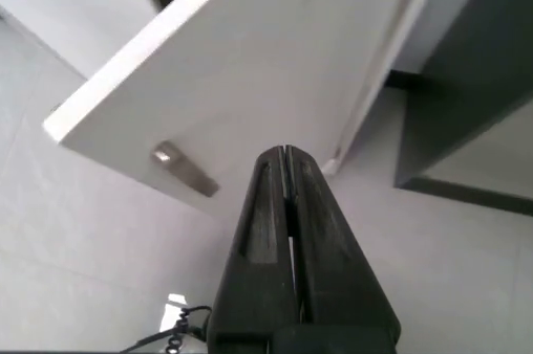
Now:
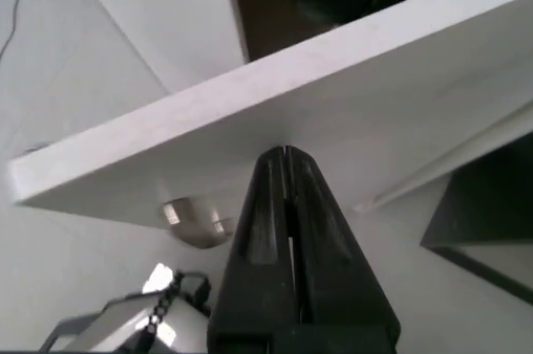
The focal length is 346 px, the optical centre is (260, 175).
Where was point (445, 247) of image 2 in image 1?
[412, 179]
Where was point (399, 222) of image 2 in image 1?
[370, 172]
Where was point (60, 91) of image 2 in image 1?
[25, 144]
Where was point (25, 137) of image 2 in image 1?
[2, 196]
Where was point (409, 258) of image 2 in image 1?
[388, 201]
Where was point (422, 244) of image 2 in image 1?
[395, 185]
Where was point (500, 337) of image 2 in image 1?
[487, 247]
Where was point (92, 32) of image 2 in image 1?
[41, 81]
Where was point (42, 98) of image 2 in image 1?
[9, 155]
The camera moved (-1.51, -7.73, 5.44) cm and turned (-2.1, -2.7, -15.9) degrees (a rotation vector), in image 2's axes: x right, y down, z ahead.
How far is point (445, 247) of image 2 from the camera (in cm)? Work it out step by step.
Same point in image 1: (412, 179)
Lens distortion: small
Corrected for the turn = (412, 179) rotated by (2.1, 2.7, 15.9) degrees = (426, 211)
Shift in y = 211 − 247 = -36 px
Pixels from centre = 211 − 175 = 36 px
Depth = (focal length × move down − pixels from centre × move ahead) / shift = (346 × (-7.73) − 36 × 5.44) / (-36) = (-2674.58 − 195.84) / (-36) = -2870.42 / (-36) = 79.7 cm
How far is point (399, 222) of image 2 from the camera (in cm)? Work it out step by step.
Same point in image 1: (370, 172)
Lens distortion: small
Corrected for the turn = (370, 172) rotated by (2.1, 2.7, 15.9) degrees = (386, 192)
Shift in y = 192 − 222 = -30 px
Pixels from centre = 192 − 175 = 17 px
Depth = (focal length × move down − pixels from centre × move ahead) / shift = (346 × (-7.73) − 17 × 5.44) / (-30) = (-2674.58 − 92.48) / (-30) = -2767.06 / (-30) = 92.2 cm
